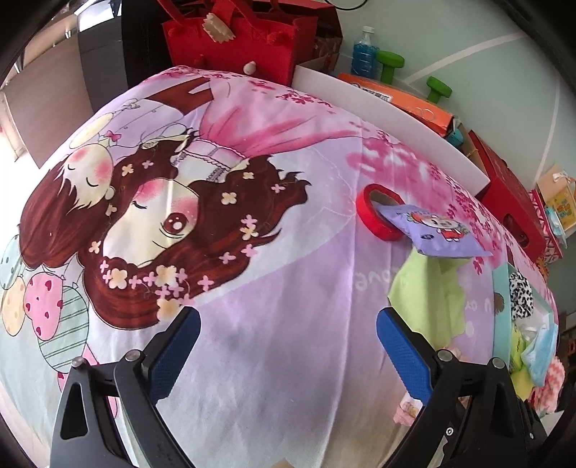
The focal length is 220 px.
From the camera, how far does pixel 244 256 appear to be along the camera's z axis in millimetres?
152

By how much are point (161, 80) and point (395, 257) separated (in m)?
0.393

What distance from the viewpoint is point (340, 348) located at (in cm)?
13.5

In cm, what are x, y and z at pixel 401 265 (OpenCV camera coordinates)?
(10.1, 1.6, 17.7)

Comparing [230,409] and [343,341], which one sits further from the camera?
[343,341]

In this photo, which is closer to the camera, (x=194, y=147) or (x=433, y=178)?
(x=194, y=147)

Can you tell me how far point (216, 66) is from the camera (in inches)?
12.33

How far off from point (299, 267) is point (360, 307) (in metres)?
0.053

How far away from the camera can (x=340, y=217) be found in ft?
0.604

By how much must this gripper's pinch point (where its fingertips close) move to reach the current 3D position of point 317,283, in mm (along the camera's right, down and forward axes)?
(22, -10, 22)

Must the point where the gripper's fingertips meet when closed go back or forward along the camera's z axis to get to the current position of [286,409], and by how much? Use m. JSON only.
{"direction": "back", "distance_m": 0.020}

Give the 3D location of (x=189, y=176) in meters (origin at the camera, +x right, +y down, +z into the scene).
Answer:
(-0.084, -0.061, 0.171)

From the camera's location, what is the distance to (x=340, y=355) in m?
0.133

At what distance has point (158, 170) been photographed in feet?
0.549

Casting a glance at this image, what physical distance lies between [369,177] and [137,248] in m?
0.229

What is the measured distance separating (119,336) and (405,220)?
0.216m

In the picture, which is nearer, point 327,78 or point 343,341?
point 343,341

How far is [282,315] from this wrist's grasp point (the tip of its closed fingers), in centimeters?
1.2

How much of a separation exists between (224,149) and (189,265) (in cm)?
12.1

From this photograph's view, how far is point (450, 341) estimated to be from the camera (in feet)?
0.489

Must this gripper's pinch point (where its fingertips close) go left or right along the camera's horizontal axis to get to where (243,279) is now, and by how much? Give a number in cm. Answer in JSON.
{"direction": "left", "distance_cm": 2.9}

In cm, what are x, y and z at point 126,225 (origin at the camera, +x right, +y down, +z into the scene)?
(-12.9, -1.8, 14.3)

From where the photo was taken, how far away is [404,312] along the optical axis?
0.503ft

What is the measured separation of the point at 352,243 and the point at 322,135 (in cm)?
14.6

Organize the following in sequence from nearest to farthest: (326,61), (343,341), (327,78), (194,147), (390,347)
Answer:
(390,347)
(343,341)
(194,147)
(327,78)
(326,61)

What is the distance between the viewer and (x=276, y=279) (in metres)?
0.148

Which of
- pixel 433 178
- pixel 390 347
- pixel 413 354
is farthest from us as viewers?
pixel 433 178
